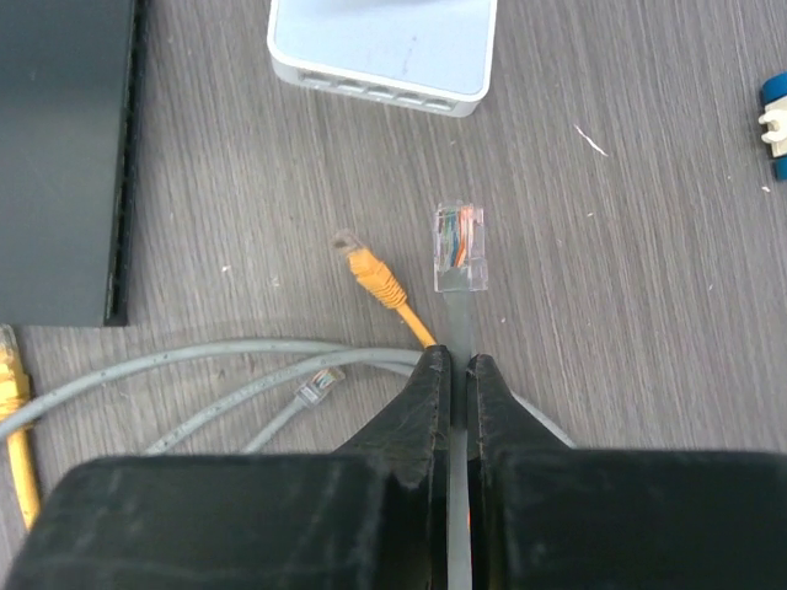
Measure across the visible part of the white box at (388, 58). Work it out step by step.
Actual size ≈ 10.2 cm
Edge pixels: (272, 58), (491, 58)
Apparent size = 491 - 272 = 219 px
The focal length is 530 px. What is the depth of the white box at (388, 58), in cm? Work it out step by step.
Distance = focal length · actual size / apparent size = 530 · 10.2 / 219 = 24.7 cm
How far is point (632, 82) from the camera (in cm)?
30.9
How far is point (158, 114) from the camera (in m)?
0.240
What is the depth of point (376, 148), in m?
0.266
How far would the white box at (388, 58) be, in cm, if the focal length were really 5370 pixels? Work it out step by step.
Distance = focal length · actual size / apparent size = 5370 · 10.2 / 219 = 250.1 cm
